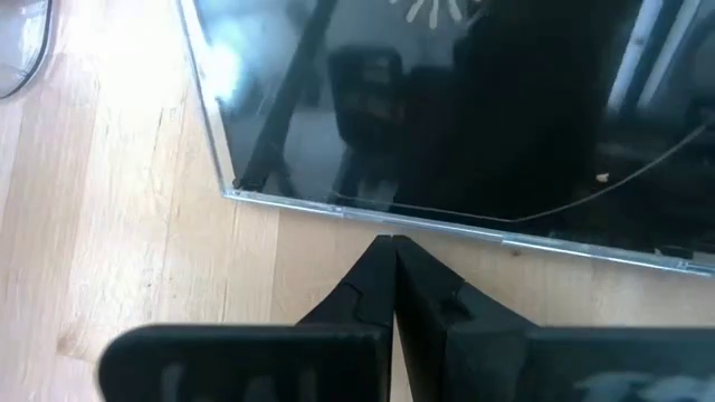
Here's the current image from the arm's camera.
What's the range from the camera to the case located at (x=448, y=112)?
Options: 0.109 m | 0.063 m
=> 0.109 m
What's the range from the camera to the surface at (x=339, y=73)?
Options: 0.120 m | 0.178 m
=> 0.120 m
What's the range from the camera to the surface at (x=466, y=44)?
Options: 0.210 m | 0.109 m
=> 0.109 m
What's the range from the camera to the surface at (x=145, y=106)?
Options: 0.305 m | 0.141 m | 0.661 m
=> 0.141 m
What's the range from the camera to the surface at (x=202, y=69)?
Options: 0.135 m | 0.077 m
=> 0.135 m
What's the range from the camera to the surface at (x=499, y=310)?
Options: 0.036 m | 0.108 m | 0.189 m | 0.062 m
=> 0.062 m
